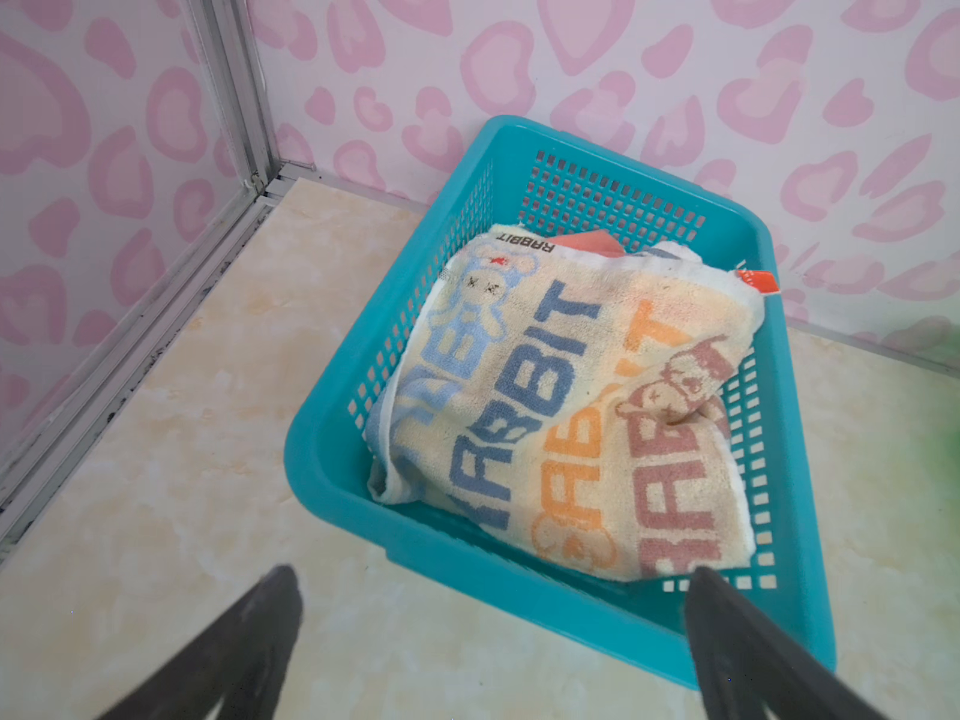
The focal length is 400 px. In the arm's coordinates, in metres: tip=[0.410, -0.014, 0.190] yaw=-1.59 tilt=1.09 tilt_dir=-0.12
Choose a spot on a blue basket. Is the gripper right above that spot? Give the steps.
Blue basket: pixel (536, 178)
Spot straight below the gripper: (424, 636)
Gap right in the image ≈ 0.071 m
Gap up in the image ≈ 0.341 m
Image right, in the arm's axes = (cos(yaw), sin(yaw)) = (cos(-1.59), sin(-1.59)) = (-0.019, -1.000)
Image up, in the arm's axes = (-sin(yaw), cos(yaw)) = (1.000, -0.019)
Move = gap right * image right + gap up * image up = 0.071 * (-0.019, -1.000) + 0.341 * (1.000, -0.019) = (0.340, -0.077) m
Goal = tip + move = (0.410, -0.014) + (0.340, -0.077) = (0.750, -0.091) m
Length of the move = sqrt(0.340^2 + (-0.077)^2) = 0.349 m
Lined up (within 0.02 m)? 0.349 >= 0.02, so no
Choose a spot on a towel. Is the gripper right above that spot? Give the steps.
Towel: pixel (548, 418)
Spot straight below the gripper: (424, 636)
Gap right in the image ≈ 0.064 m
Gap up in the image ≈ 0.105 m
Image right, in the arm's axes = (cos(yaw), sin(yaw)) = (cos(-1.59), sin(-1.59)) = (-0.019, -1.000)
Image up, in the arm's axes = (-sin(yaw), cos(yaw)) = (1.000, -0.019)
Move = gap right * image right + gap up * image up = 0.064 * (-0.019, -1.000) + 0.105 * (1.000, -0.019) = (0.104, -0.066) m
Goal = tip + move = (0.410, -0.014) + (0.104, -0.066) = (0.514, -0.080) m
Length of the move = sqrt(0.104^2 + (-0.066)^2) = 0.123 m
Lined up (within 0.02 m)? 0.123 >= 0.02, so no
